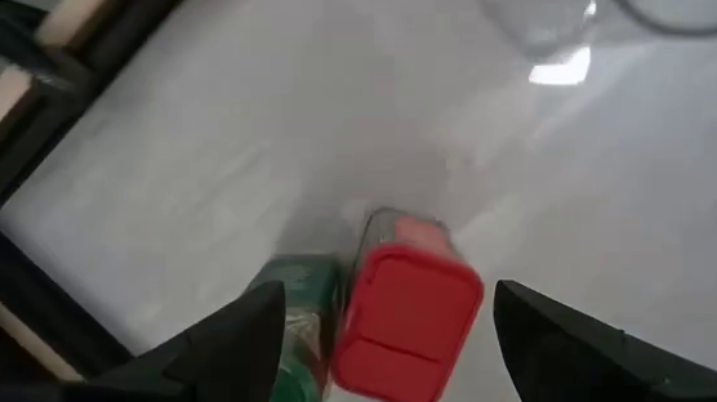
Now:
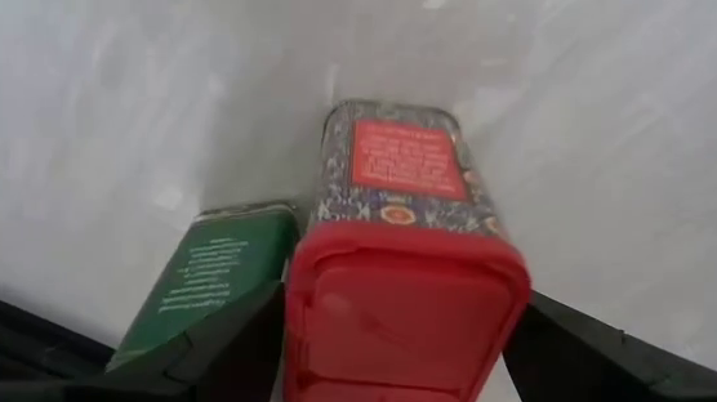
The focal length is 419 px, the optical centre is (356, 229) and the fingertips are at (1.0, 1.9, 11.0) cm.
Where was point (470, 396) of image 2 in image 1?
[448, 368]
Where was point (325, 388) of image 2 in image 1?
[361, 344]
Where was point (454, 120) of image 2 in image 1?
[450, 230]
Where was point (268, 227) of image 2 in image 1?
[326, 266]
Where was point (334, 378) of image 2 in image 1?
[369, 338]
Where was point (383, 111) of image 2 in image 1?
[409, 215]
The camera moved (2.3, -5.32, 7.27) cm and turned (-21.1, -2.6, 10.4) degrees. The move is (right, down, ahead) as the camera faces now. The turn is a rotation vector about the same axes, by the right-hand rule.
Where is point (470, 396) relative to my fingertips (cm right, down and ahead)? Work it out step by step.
In image 1: (448, 368)
Lens distortion: small
Without the rotation = (448, 368) rotated by (21.1, 2.6, -10.4) degrees = (473, 191)
Parallax in y = 191 - 396 = -205 px
Pixels from centre = 191 - 229 = -38 px
Depth = (focal length * move down - pixels from centre * move ahead) / parallax = (419 * (-5.32) - (-38) * 7.27) / (-205) = (-2229.08 - (-276.26)) / (-205) = -1952.82 / (-205) = 9.5 cm
Right of the camera = (x - centre x) * depth / focal length = (470 - 356) * 9.5 / 419 = 2.6 cm
Down from the camera = (y - centre y) * depth / focal length = (396 - 229) * 9.5 / 419 = 3.8 cm
From the fingertips = (right, down, depth) - fingertips = (2.6, 3.8, 9.5) - (1.0, 1.9, 11.0) = (1.6, 1.9, -1.5) cm
Would the fingertips close on that exact spot? maybe
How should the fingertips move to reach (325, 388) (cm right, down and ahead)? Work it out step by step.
In image 1: (361, 344)
Lens distortion: small
Without the rotation = (361, 344) rotated by (21.1, 2.6, -10.4) degrees = (386, 183)
Parallax in y = 183 - 388 = -205 px
Pixels from centre = 183 - 229 = -46 px
Depth = (focal length * move down - pixels from centre * move ahead) / parallax = (419 * (-5.32) - (-46) * 7.27) / (-205) = (-2229.08 - (-334.42)) / (-205) = -1894.66 / (-205) = 9.2 cm
Right of the camera = (x - centre x) * depth / focal length = (325 - 356) * 9.2 / 419 = -0.7 cm
Down from the camera = (y - centre y) * depth / focal length = (388 - 229) * 9.2 / 419 = 3.5 cm
From the fingertips = (right, down, depth) - fingertips = (-0.7, 3.5, 9.2) - (1.0, 1.9, 11.0) = (-1.7, 1.6, -1.8) cm
Would the fingertips close on that exact spot? yes
